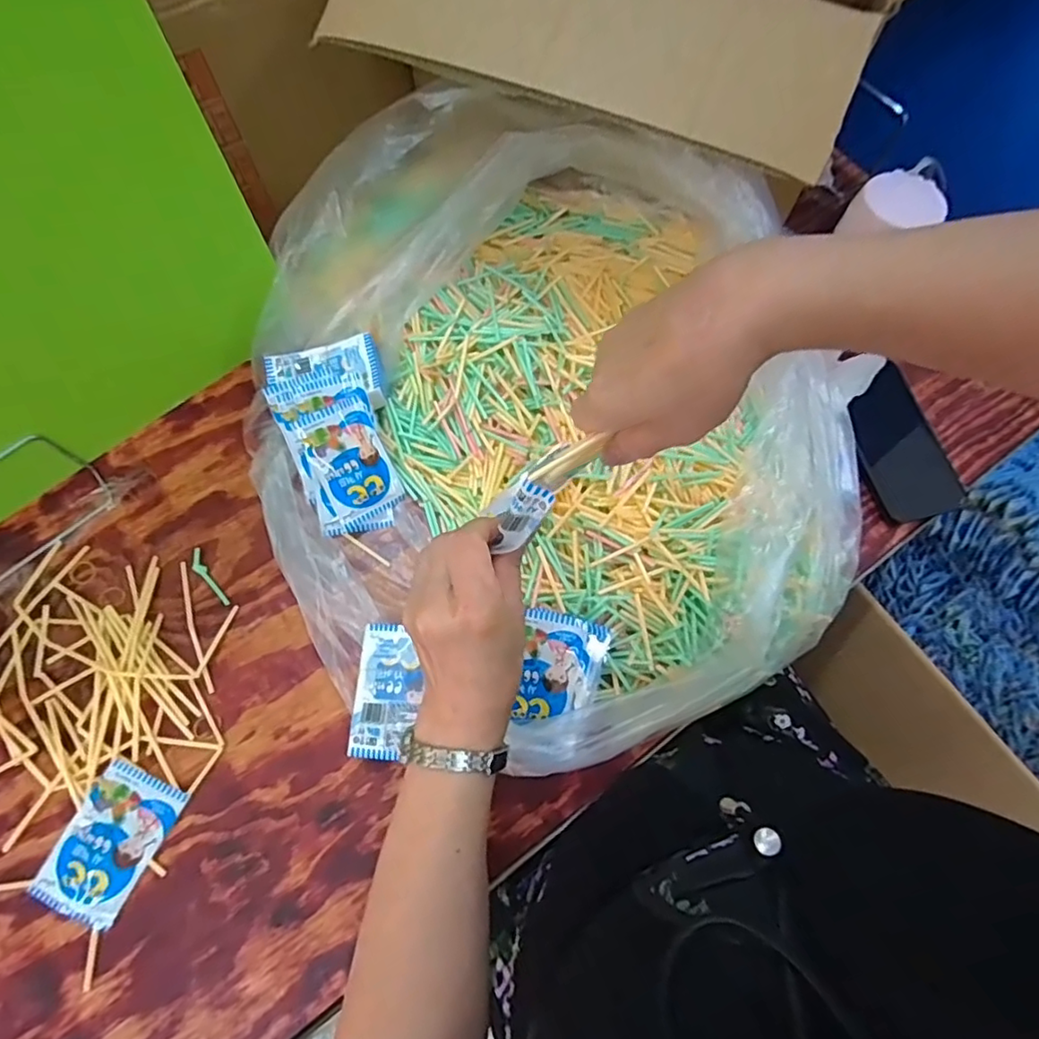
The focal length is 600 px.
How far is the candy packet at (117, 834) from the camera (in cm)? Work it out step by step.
Endpoints: (152, 775), (64, 916)
Actual size ≈ 12.9 cm
Size in the image = sqrt((152 - 64)^2 + (916 - 775)^2) = 166 px
Distance = focal length * actual size / size in the image = 600 * 12.9 / 166 = 46.6 cm
